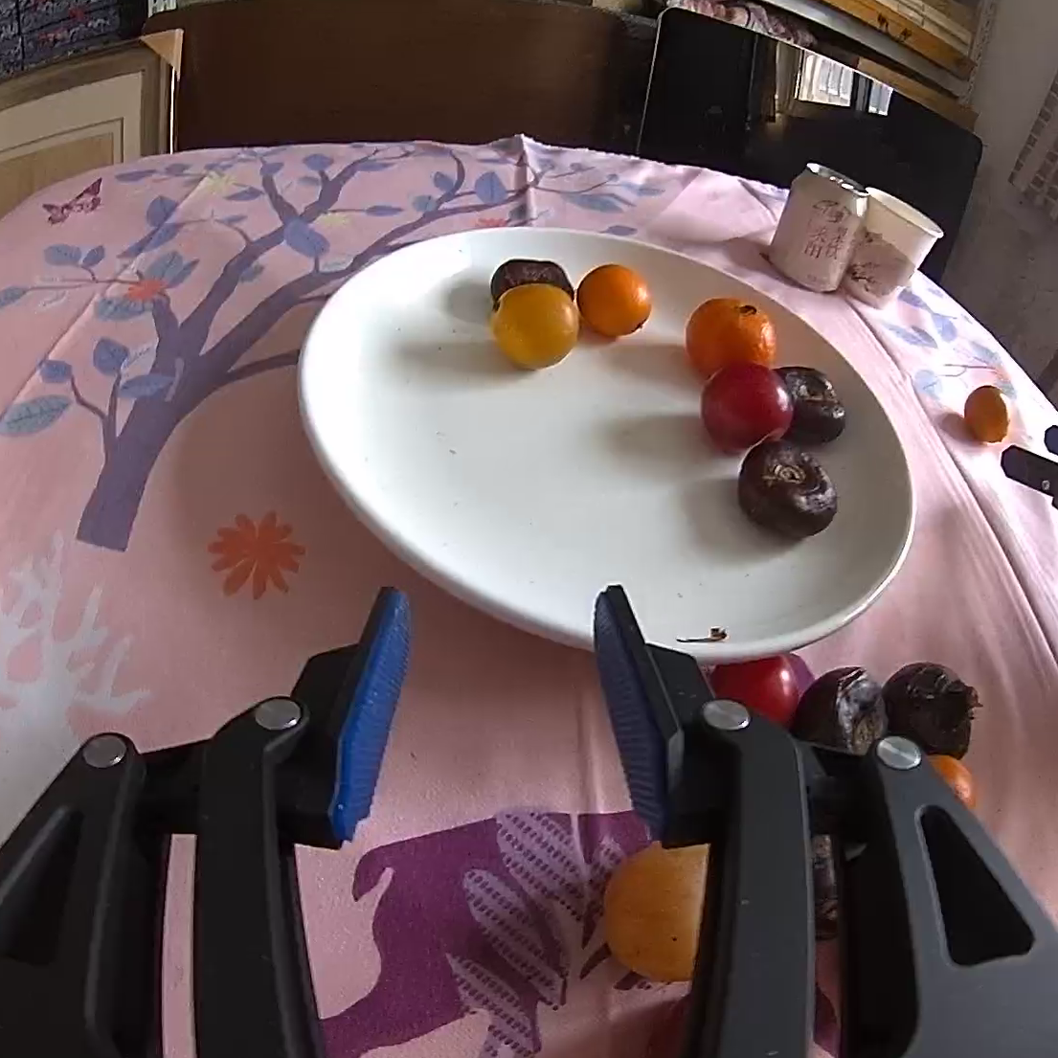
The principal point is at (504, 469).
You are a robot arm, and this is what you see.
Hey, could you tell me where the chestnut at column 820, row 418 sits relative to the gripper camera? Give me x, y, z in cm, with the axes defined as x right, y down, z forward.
(14.6, -1.9, 23.9)
